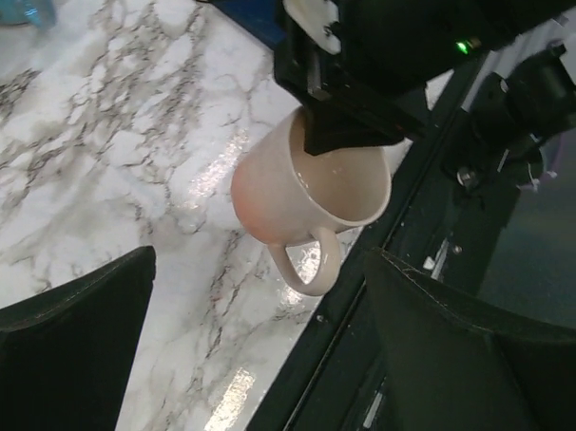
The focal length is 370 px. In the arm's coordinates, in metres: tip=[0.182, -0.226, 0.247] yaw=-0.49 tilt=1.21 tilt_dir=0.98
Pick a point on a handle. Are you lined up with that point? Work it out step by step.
Handle: pixel (327, 267)
Going straight down, the gripper lands at: (210, 300)
Error right in the image ≈ 0.056 m
Error up in the image ≈ 0.008 m
Image right, in the arm's axes = (cos(yaw), sin(yaw)) = (cos(-0.49), sin(-0.49)) = (0.882, -0.471)
Image up, in the arm's axes = (-sin(yaw), cos(yaw)) = (0.471, 0.882)
Move = error right × image right + error up × image up = 0.056 × (0.882, -0.471) + 0.008 × (0.471, 0.882) = (0.053, -0.019) m
Target = tip + move = (0.182, -0.226) + (0.053, -0.019) = (0.235, -0.245) m
Distance to move = √(0.053² + (-0.019)²) = 0.056 m
Lined up (within 0.02 m)? 0.056 ≥ 0.02, so no
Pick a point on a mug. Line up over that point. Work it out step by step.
Mug: pixel (296, 197)
Going straight down, the gripper lands at: (210, 300)
Error right in the image ≈ 0.032 m
Error up in the image ≈ 0.046 m
Image right, in the arm's axes = (cos(yaw), sin(yaw)) = (cos(-0.49), sin(-0.49)) = (0.882, -0.471)
Image up, in the arm's axes = (-sin(yaw), cos(yaw)) = (0.471, 0.882)
Move = error right × image right + error up × image up = 0.032 × (0.882, -0.471) + 0.046 × (0.471, 0.882) = (0.050, 0.025) m
Target = tip + move = (0.182, -0.226) + (0.050, 0.025) = (0.232, -0.201) m
Distance to move = √(0.050² + 0.025²) = 0.056 m
Lined up already (within 0.02 m)? 0.056 ≥ 0.02, so no
